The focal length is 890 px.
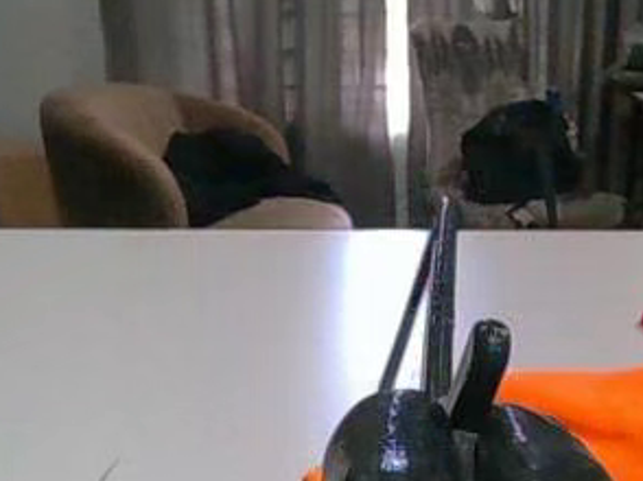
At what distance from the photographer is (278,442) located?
375 mm

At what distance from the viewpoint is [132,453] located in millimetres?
367

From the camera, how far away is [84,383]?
1.451ft

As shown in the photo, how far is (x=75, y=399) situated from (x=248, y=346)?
0.102m

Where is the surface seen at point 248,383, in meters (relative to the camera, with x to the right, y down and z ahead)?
(-0.036, 0.071, 0.437)

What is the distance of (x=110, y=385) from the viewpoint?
439 millimetres

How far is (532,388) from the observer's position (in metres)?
0.310

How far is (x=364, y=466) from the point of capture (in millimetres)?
76

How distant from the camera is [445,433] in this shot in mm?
83

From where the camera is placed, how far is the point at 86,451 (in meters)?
0.371

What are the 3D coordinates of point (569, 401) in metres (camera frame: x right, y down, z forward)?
(0.085, 0.055, 0.296)

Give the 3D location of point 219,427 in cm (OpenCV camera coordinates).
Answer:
(-4.4, 8.3, 39.1)

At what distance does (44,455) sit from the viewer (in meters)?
0.367
